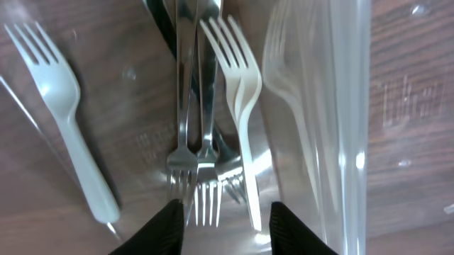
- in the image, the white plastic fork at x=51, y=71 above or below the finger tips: above
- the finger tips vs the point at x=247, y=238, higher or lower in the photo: higher
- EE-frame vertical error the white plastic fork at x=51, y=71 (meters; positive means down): -0.042
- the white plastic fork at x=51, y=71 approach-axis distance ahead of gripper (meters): 0.069
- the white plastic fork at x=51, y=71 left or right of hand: left
